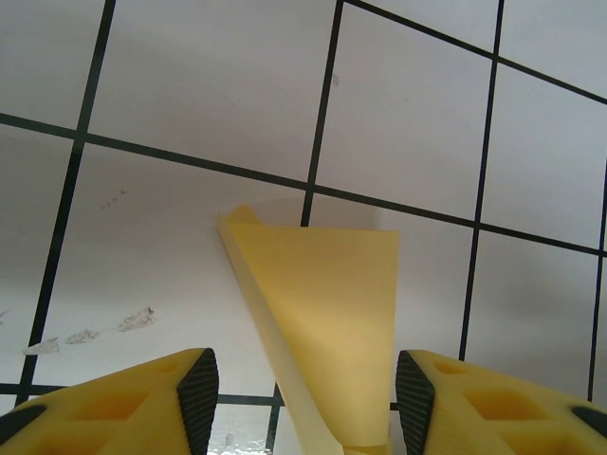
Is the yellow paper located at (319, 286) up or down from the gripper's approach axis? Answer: down
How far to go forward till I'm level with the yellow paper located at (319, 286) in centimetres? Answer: 6.3
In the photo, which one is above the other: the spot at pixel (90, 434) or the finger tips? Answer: The finger tips.
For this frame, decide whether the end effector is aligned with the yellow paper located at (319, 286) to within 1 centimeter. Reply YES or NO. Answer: NO.
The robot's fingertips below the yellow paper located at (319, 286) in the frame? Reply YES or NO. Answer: YES.
